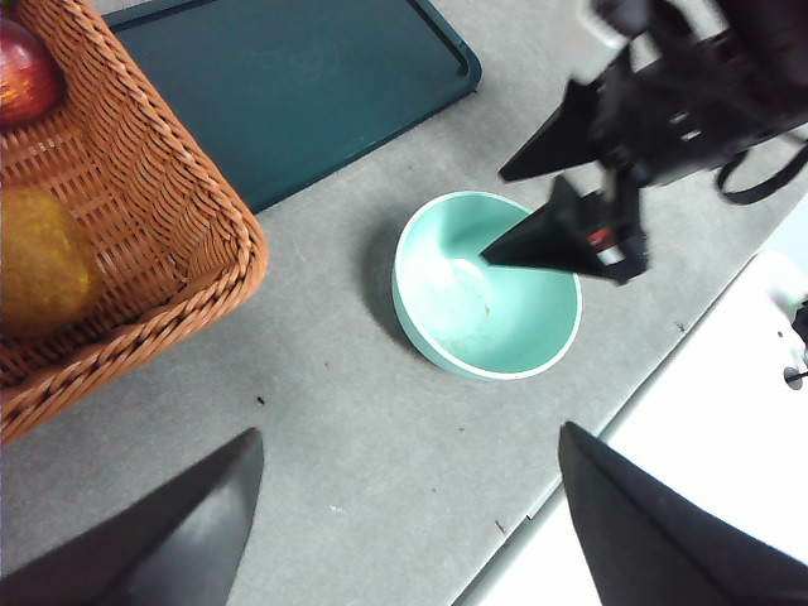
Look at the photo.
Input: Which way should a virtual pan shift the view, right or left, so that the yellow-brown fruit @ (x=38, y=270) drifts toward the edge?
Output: Right.
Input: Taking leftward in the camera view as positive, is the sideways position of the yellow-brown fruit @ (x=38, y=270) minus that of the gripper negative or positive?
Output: Positive.
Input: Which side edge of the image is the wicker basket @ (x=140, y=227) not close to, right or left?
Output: Right.
